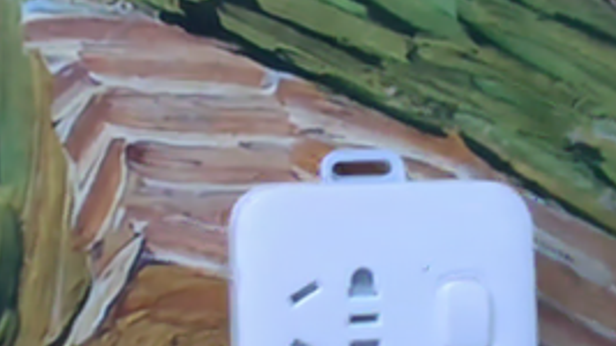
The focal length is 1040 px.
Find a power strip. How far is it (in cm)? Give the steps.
Location: (384, 261)
Opposite edges: (231, 328), (533, 318)
Span in pixels = √((533 − 231)² + (328 − 318)²) = 302 px
Physical span ≈ 7.2 cm
Depth = focal length × physical span / span in pixels = 1040 × 7.2 / 302 = 24.8 cm
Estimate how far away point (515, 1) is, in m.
0.28
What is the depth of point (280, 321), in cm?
24.1
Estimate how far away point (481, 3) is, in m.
0.28
